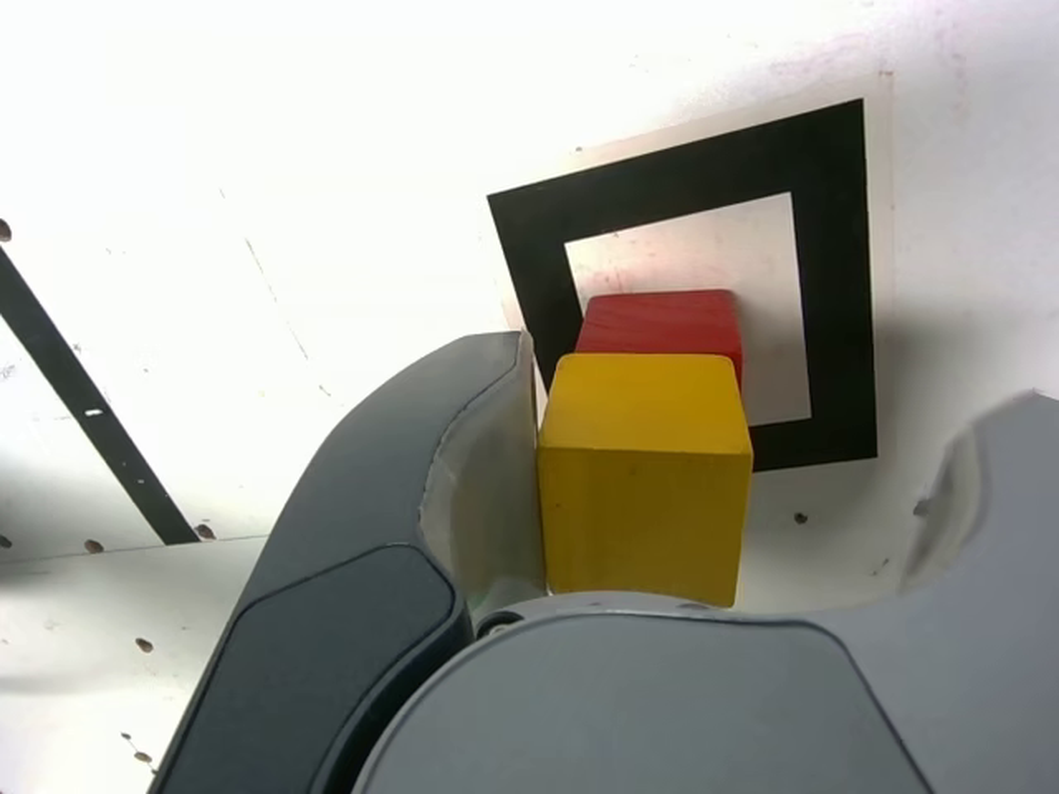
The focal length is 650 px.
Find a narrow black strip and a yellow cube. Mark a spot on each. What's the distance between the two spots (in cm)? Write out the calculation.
Narrow black strip: pixel (83, 404), depth ≈ 25.0 cm
Yellow cube: pixel (641, 470), depth ≈ 12.1 cm
Gap in the image plane ≈ 19.4 cm
Depth gap = 25.0 - 12.1 = 12.9 cm
Total distance = sqrt(gap in the image plane^2 + depth gap^2) = sqrt(19.4^2 + 12.9^2) = 23.3 cm
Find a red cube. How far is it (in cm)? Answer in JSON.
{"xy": [662, 320], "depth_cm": 17.0}
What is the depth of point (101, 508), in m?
0.280
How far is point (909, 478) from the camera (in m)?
0.204
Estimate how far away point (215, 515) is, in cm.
26.9
